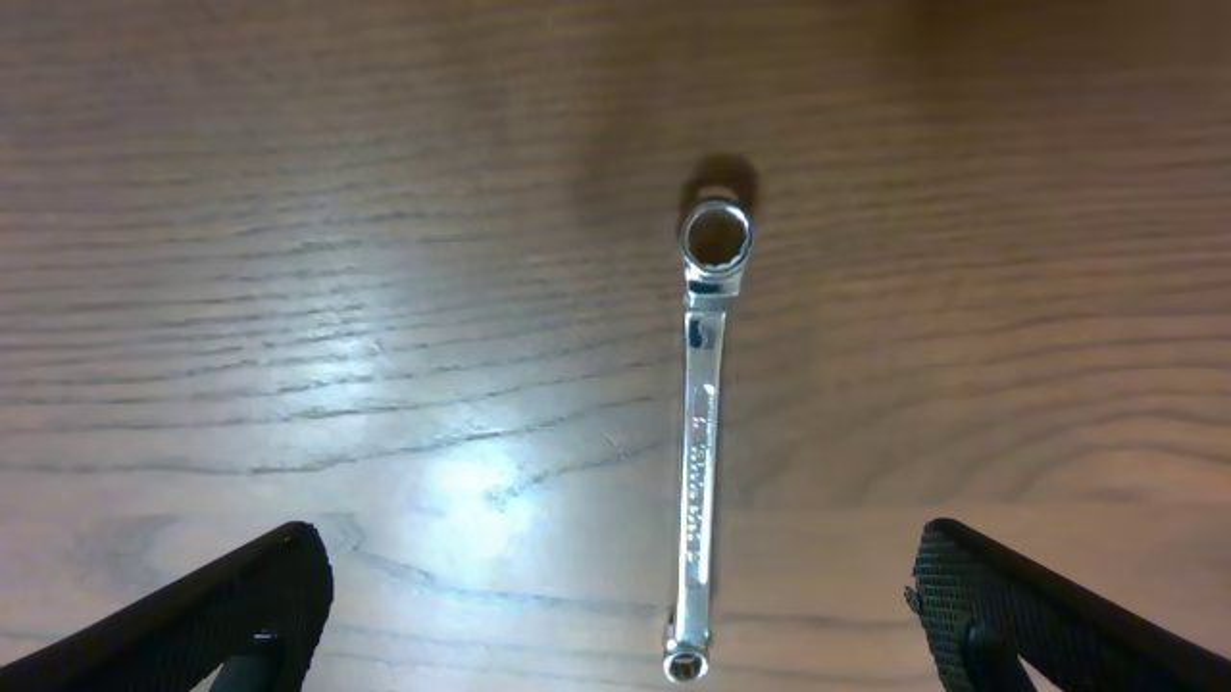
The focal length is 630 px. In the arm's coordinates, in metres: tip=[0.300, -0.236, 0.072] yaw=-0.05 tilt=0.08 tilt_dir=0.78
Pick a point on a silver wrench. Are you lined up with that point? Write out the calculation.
Silver wrench: pixel (701, 443)
Going straight down, the gripper lands at: (594, 358)
Offset right in the picture ≈ 0.031 m
Offset up in the picture ≈ -0.025 m
Picture right, in the arm's axes = (cos(yaw), sin(yaw)) = (cos(-0.05), sin(-0.05)) = (0.999, -0.050)
Picture up, in the arm's axes = (-sin(yaw), cos(yaw)) = (0.050, 0.999)
Move = offset right × picture right + offset up × picture up = 0.031 × (0.999, -0.050) + (-0.025) × (0.050, 0.999) = (0.030, -0.027) m
Goal = tip + move = (0.300, -0.236) + (0.030, -0.027) = (0.330, -0.263) m
Length of the move = √(0.030² + (-0.027)²) = 0.040 m
Lined up (within 0.02 m)? 0.040 ≥ 0.02, so no
